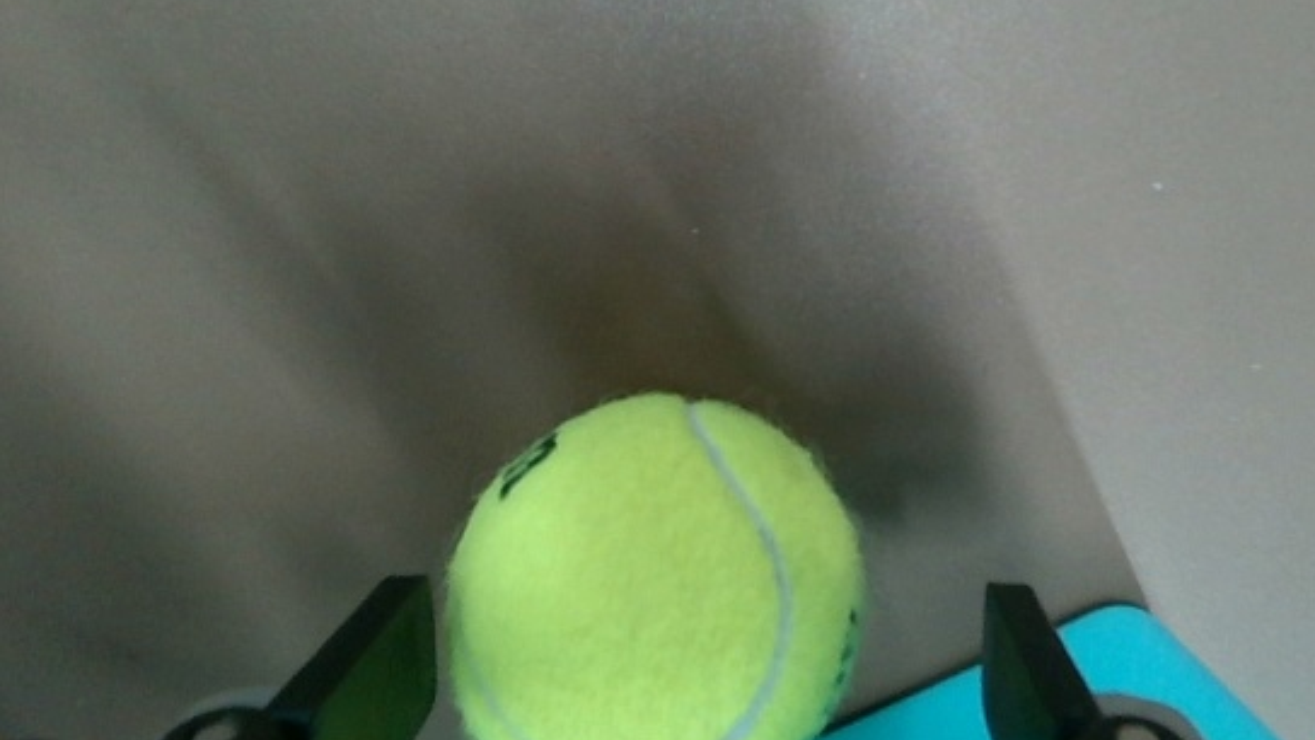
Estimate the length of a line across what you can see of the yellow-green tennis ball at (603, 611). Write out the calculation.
Physical span: about 6.0 cm
Edge pixels: (450, 611), (859, 611)
Span in pixels = 859 - 450 = 409 px
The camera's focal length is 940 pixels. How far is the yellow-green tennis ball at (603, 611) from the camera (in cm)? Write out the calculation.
Depth = focal length * physical span / span in pixels = 940 * 6.0 / 409 = 13.8 cm
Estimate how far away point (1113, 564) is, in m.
0.204
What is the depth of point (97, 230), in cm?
16.1
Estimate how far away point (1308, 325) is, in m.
0.195
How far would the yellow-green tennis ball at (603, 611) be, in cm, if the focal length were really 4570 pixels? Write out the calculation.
Depth = focal length * physical span / span in pixels = 4570 * 6.0 / 409 = 67.0 cm
